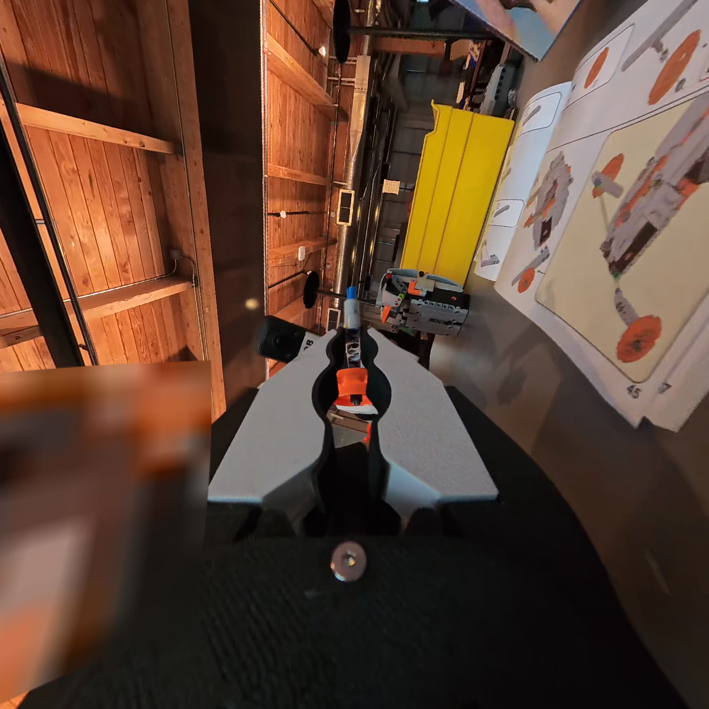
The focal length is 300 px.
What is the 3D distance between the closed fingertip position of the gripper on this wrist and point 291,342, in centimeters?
19.0

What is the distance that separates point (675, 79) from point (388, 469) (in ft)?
0.488

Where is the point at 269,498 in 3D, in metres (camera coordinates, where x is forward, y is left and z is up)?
(0.064, 0.018, -0.031)

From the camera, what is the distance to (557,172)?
6.14 inches

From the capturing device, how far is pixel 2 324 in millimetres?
1963

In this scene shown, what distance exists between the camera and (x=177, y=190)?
9.707 feet

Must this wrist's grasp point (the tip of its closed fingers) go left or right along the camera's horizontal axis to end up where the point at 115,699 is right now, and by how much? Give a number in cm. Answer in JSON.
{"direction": "left", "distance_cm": 2.9}

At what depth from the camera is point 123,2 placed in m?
2.288

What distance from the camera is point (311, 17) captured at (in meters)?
4.762

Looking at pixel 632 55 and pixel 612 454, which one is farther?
pixel 632 55

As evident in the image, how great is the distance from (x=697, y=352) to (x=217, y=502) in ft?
0.363

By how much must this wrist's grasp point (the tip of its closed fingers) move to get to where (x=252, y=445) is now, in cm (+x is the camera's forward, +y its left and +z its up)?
(-7.7, 2.4, -3.6)

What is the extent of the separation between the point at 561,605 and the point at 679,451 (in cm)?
4.9

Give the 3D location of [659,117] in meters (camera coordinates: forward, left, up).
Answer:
(0.097, -0.099, 0.077)

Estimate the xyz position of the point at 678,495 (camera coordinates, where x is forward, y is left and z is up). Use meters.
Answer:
(0.065, -0.070, -0.031)

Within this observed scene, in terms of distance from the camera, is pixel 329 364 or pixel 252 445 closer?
pixel 252 445

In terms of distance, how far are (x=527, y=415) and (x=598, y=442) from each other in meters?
0.053

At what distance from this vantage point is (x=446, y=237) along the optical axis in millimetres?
431

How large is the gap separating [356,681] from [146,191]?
3775 millimetres

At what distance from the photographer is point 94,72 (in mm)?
2219

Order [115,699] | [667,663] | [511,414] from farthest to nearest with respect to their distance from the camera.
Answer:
[511,414], [667,663], [115,699]

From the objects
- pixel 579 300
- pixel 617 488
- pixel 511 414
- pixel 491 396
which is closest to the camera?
pixel 617 488

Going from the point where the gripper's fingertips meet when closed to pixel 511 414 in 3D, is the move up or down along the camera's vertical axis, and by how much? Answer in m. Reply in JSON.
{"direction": "down", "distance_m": 0.046}

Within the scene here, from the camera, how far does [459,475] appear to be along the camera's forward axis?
0.068 m

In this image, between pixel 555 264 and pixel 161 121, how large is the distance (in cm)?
378.8

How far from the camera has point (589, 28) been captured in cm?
18.6
